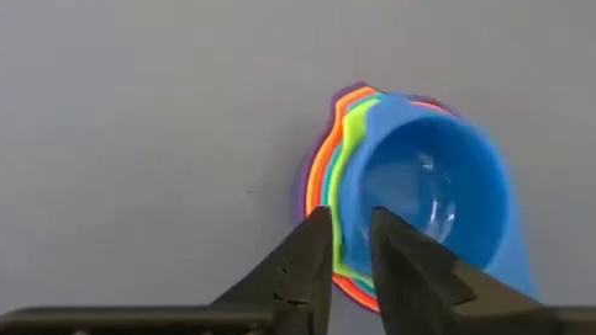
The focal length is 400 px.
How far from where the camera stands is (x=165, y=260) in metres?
0.178

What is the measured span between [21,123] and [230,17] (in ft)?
0.334

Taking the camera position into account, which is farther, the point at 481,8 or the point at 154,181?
the point at 481,8

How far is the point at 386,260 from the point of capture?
8.6 centimetres

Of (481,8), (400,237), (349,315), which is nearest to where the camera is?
(400,237)

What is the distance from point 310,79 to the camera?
19.8cm

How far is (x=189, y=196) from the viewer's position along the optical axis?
7.17 inches

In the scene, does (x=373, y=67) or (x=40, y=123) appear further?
(x=373, y=67)

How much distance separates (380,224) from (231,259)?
0.350 feet

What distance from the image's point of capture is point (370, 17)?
20.8 centimetres

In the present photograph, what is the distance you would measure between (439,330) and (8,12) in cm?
20.7

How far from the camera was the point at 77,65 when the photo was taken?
17.8 cm

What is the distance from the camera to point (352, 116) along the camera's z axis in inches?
5.17

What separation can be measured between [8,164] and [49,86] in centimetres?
3.6

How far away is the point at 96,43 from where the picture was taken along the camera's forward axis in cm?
18.0

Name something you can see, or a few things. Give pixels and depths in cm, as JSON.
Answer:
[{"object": "blue cup", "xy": [436, 186], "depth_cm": 15.7}]

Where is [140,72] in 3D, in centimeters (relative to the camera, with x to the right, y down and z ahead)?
(-7.2, -4.4, 18.3)

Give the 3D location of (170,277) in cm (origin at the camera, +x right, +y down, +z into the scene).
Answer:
(-5.5, 4.8, 17.8)
